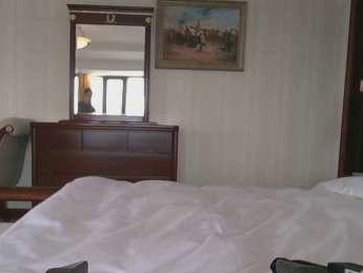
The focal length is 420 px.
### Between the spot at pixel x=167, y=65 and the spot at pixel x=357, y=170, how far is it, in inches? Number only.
77.4

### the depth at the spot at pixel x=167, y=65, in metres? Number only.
3.798

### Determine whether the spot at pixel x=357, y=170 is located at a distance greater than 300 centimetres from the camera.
Yes

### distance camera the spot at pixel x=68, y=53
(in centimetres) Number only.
370.2

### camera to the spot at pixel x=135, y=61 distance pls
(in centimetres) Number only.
374.4

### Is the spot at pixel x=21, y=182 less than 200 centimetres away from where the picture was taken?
No

